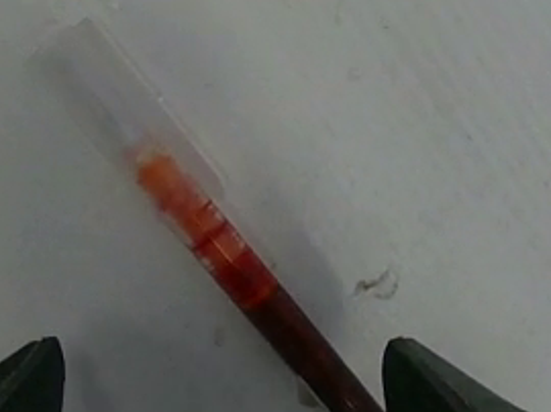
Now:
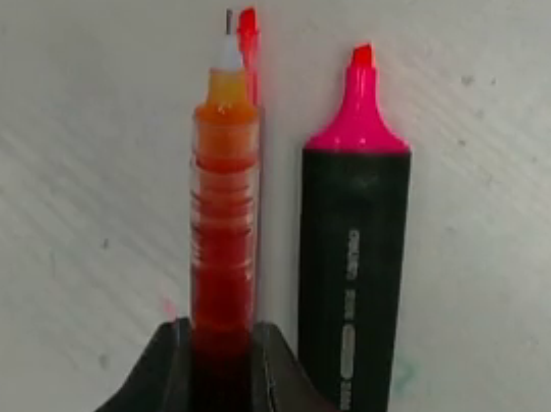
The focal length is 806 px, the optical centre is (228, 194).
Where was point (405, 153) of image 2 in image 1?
out of view
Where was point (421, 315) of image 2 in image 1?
out of view
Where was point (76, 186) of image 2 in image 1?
out of view
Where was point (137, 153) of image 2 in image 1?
out of view
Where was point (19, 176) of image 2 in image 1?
out of view
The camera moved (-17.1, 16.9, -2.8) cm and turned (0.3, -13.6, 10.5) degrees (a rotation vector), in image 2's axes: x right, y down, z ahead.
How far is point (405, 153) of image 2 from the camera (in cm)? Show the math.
Same point in image 1: out of view, so can't triangulate
Depth ≈ 20.2 cm
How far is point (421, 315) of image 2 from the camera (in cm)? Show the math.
Same point in image 1: out of view, so can't triangulate
Depth ≈ 21.7 cm
